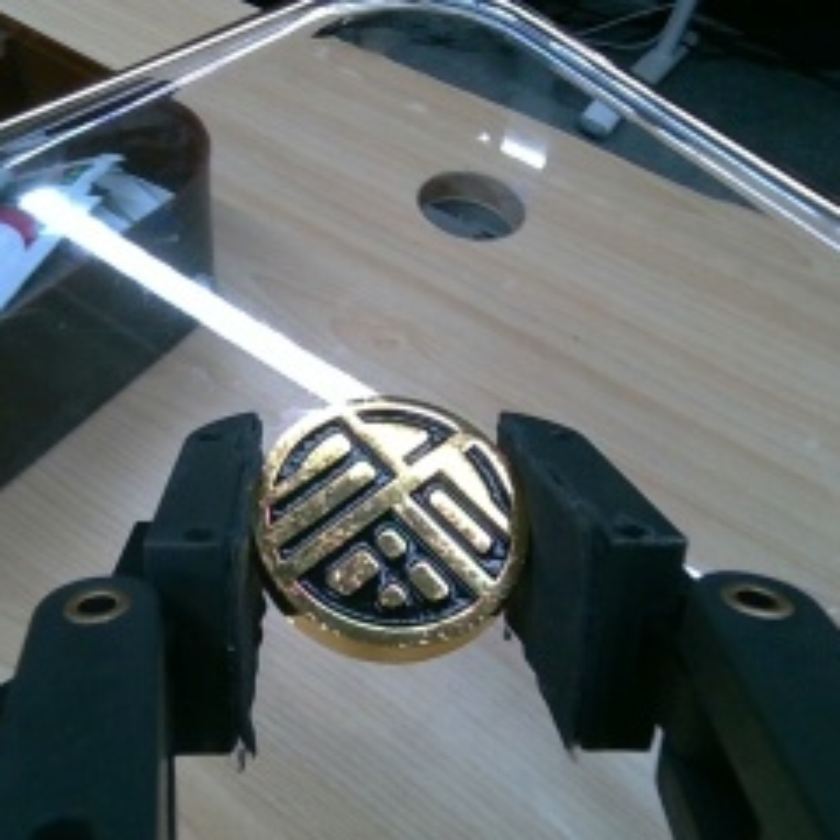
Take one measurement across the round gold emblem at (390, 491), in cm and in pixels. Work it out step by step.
Physical size ≈ 3.1 cm
Opposite edges: (390, 400), (390, 659)
Size in the image = 659 - 400 = 259 px
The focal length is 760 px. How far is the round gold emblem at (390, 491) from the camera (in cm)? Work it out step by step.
Distance from the camera = focal length × physical size / size in the image = 760 × 3.1 / 259 = 9.1 cm
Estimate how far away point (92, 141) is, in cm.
29.1
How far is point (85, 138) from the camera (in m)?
0.290
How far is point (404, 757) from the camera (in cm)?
20.6
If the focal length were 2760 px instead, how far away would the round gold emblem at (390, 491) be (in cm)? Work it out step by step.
Distance from the camera = focal length × physical size / size in the image = 2760 × 3.1 / 259 = 33.0 cm
